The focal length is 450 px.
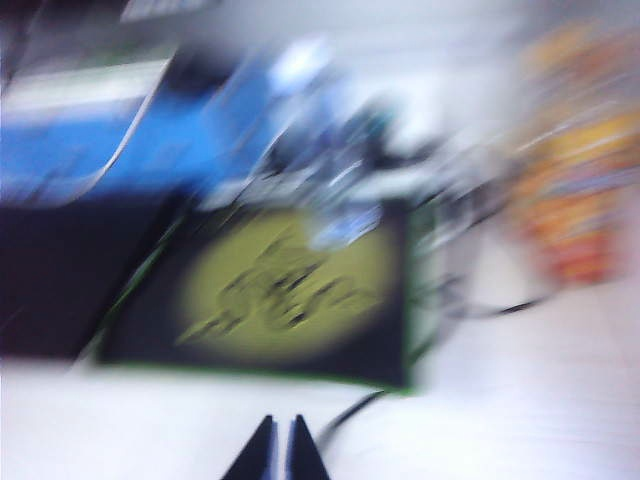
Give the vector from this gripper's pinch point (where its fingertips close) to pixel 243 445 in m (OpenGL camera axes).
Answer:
(-0.058, -0.131, -0.276)

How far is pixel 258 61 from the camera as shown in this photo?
2.023ft

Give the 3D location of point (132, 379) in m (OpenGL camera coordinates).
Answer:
(-0.186, -0.136, -0.440)

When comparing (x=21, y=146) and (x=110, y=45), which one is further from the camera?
(x=110, y=45)

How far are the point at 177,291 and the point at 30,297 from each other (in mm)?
133

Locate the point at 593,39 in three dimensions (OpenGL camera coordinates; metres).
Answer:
(0.211, 0.157, -0.360)

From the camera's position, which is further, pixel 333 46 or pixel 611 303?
pixel 333 46

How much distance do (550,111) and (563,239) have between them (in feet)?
0.39

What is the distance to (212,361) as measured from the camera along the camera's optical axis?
36.7cm

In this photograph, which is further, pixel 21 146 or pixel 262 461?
pixel 21 146

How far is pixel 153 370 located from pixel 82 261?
0.517ft

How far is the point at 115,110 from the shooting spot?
1.791 feet

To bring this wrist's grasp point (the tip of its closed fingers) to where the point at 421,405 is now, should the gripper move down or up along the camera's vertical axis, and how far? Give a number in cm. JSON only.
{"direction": "down", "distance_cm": 10.0}

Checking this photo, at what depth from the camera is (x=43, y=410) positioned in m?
0.43

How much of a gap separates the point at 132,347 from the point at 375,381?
0.21 metres

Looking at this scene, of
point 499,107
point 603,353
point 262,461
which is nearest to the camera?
point 262,461

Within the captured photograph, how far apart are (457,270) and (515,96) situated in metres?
0.30

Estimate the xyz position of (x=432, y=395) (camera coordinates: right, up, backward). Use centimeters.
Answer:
(8.9, -13.1, -38.1)

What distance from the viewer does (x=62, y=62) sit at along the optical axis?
703mm

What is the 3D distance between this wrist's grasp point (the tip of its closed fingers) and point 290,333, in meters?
0.28

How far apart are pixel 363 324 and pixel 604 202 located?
0.23 m

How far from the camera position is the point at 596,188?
1.245 feet

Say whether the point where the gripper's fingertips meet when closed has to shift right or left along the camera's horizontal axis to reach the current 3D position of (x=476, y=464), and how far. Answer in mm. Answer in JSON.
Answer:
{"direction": "right", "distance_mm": 119}

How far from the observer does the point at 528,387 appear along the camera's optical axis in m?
0.37

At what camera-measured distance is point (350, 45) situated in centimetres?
64.8

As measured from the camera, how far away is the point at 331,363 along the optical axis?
34.6 centimetres

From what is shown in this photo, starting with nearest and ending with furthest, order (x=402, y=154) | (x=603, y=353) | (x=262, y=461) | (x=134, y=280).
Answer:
(x=262, y=461)
(x=603, y=353)
(x=134, y=280)
(x=402, y=154)
